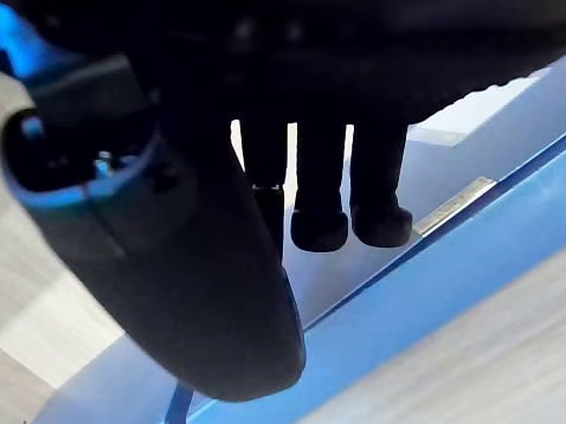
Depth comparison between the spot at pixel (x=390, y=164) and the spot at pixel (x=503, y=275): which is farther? The spot at pixel (x=503, y=275) is further.
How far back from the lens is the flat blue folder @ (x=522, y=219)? 14.2 centimeters or so.
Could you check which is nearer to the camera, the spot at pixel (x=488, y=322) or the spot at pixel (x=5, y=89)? The spot at pixel (x=488, y=322) is nearer the lens.
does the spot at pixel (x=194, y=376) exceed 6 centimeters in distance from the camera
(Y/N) Y
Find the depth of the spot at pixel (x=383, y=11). Approximately 4.8 centimeters.
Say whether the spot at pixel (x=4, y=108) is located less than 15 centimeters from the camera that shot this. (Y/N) N
